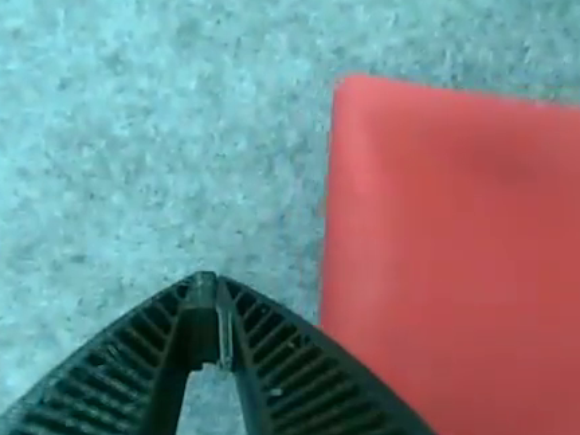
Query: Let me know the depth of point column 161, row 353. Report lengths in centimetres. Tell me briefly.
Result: Along the camera's viewing axis, point column 161, row 353 is 10.2 centimetres out.
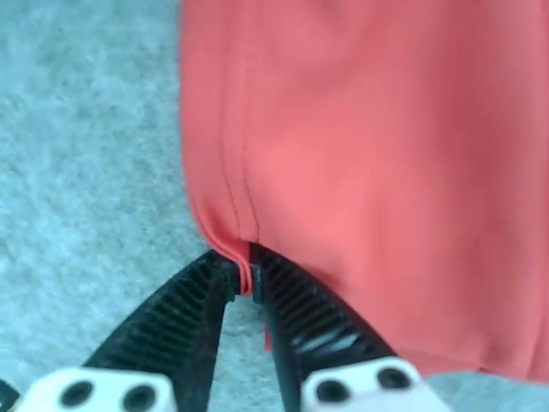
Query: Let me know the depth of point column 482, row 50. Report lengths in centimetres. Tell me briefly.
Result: Along the camera's viewing axis, point column 482, row 50 is 8.6 centimetres out.
